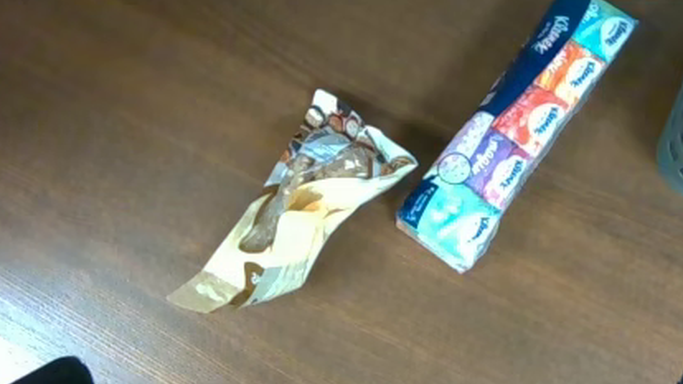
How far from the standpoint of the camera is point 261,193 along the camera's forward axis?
0.49 meters

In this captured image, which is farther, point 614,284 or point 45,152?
point 45,152

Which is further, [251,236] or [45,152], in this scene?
[45,152]

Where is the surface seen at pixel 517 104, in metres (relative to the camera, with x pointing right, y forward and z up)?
(0.145, 0.428, 0.072)

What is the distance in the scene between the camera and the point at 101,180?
50.6 centimetres

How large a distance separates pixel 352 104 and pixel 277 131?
0.07 m

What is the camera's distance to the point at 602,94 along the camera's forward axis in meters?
0.49

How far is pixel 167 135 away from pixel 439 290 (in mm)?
283

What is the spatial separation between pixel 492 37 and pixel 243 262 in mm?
313

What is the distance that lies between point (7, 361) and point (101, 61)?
0.27m

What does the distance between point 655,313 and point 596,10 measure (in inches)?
10.66

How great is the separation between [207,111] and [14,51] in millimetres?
194

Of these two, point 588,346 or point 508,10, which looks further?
point 508,10

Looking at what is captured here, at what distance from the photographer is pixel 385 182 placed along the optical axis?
16.96 inches

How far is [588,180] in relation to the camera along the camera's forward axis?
0.47 m

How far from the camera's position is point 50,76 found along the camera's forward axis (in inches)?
21.02

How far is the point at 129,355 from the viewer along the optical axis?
0.47 meters

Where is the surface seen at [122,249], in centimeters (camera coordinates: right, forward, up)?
(-18.8, 49.0, -5.0)

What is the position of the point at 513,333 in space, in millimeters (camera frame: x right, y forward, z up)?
(148, 444, -122)

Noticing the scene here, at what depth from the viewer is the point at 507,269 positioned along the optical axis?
18.00 inches

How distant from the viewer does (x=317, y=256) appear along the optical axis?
1.555 ft
